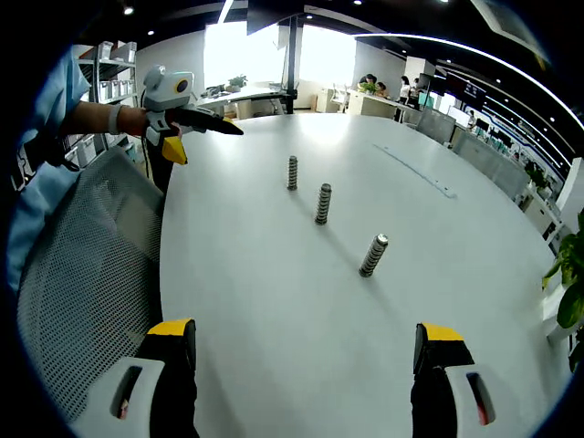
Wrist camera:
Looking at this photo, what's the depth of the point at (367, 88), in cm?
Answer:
286.7
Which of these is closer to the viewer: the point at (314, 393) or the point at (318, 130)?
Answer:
point at (314, 393)
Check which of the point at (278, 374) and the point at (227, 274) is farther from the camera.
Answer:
point at (227, 274)
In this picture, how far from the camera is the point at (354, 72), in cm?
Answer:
338.7
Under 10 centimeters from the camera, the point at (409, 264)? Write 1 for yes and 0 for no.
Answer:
0
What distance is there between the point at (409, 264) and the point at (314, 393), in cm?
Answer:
19.2
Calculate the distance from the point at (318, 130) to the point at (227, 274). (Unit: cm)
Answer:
54.9
